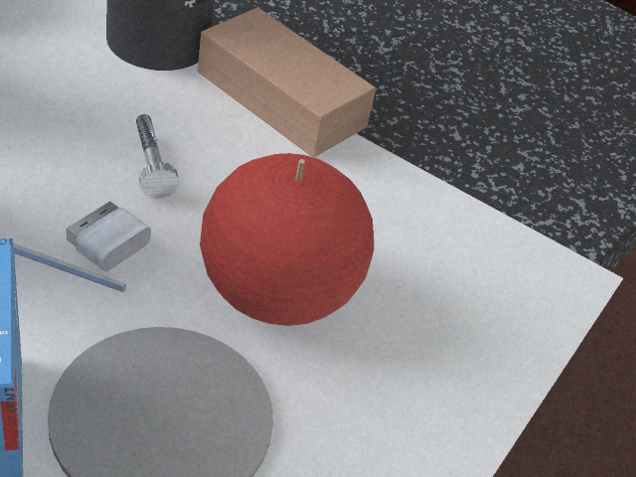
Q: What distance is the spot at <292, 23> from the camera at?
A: 64.6 centimetres.
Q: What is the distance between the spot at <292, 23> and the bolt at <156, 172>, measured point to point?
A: ~18.5 centimetres
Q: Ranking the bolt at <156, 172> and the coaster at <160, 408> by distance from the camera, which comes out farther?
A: The bolt sits farther back.
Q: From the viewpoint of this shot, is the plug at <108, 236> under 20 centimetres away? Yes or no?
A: No.
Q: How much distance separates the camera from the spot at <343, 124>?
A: About 55.9 centimetres.
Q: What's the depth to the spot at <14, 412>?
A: It's roughly 35.1 centimetres from the lens.
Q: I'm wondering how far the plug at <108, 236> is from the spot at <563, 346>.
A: That's roughly 21.5 centimetres.
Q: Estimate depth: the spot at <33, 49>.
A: Roughly 58.6 centimetres from the viewpoint.
